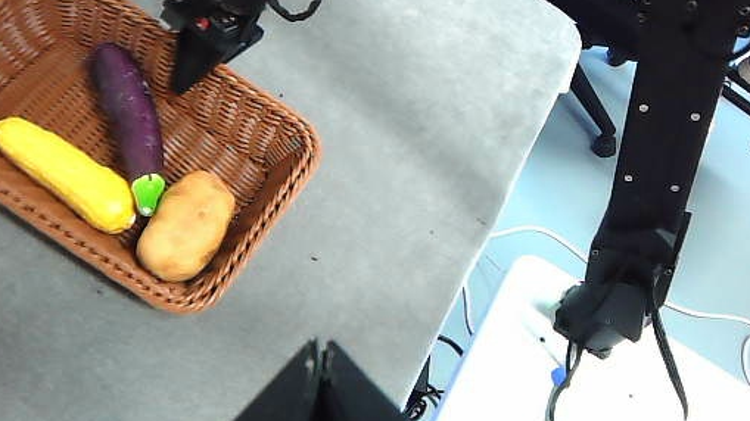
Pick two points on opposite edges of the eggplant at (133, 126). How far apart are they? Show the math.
Real span ≈ 3.8 cm
Edges: (115, 133), (158, 118)
Apparent span = sqrt((158 - 115)^2 + (133 - 118)^2) = 46 px
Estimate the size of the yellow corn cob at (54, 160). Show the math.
Real span ≈ 13.2 cm
Edges: (2, 119), (133, 222)
Apparent span = sqrt((133 - 2)^2 + (222 - 119)^2) = 167 px
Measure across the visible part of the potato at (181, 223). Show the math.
Real span ≈ 5.4 cm
Edges: (157, 209), (218, 244)
Apparent span = sqrt((218 - 157)^2 + (244 - 209)^2) = 70 px
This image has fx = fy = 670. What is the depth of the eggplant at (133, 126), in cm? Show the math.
Distance = focal length * real span / apparent span = 670 * 3.8 / 46 = 55.3 cm
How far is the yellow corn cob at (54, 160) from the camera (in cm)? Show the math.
Distance = focal length * real span / apparent span = 670 * 13.2 / 167 = 53.0 cm
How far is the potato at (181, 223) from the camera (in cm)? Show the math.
Distance = focal length * real span / apparent span = 670 * 5.4 / 70 = 51.7 cm
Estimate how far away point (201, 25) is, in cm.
51.0
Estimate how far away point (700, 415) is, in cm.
60.9
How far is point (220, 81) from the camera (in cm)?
57.5
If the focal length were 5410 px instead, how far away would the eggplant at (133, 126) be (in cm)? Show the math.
Distance = focal length * real span / apparent span = 5410 * 3.8 / 46 = 446.9 cm
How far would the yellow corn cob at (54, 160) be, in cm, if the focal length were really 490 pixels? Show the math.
Distance = focal length * real span / apparent span = 490 * 13.2 / 167 = 38.7 cm
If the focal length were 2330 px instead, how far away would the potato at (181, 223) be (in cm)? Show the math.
Distance = focal length * real span / apparent span = 2330 * 5.4 / 70 = 179.7 cm
